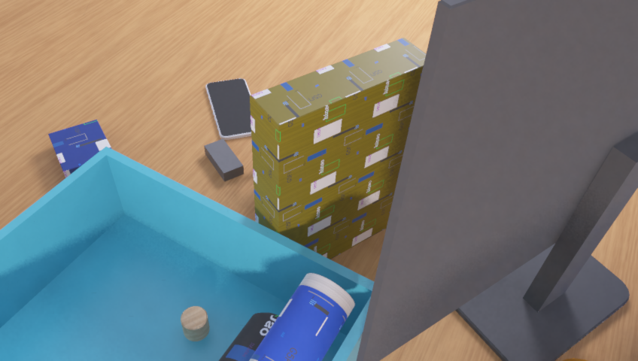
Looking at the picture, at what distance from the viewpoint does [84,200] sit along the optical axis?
2.328ft

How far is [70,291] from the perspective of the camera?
708mm

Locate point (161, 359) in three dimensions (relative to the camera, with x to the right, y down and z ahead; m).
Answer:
(-0.183, 0.208, 0.653)

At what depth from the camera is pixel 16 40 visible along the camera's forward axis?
107.0 cm

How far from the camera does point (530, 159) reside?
43.1 cm

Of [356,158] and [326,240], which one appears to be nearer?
[356,158]

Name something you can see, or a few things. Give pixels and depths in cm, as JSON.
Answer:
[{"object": "cylinder", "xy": [195, 323], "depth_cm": 65.3}, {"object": "box", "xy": [334, 147], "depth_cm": 60.1}, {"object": "block", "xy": [223, 159], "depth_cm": 85.8}]

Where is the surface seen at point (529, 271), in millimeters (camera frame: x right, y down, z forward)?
(283, 122, 758)

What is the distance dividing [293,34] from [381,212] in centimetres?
51.8

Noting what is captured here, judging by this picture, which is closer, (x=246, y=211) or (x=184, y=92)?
(x=246, y=211)

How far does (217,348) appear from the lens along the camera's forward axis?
0.666 m

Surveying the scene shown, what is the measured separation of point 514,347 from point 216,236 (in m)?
0.387

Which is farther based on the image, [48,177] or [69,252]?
[48,177]

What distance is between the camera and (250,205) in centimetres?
82.3

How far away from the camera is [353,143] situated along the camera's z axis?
618mm

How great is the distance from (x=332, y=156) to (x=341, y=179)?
0.160 ft

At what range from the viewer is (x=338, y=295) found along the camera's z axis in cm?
55.0

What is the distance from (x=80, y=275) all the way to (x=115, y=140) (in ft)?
0.847
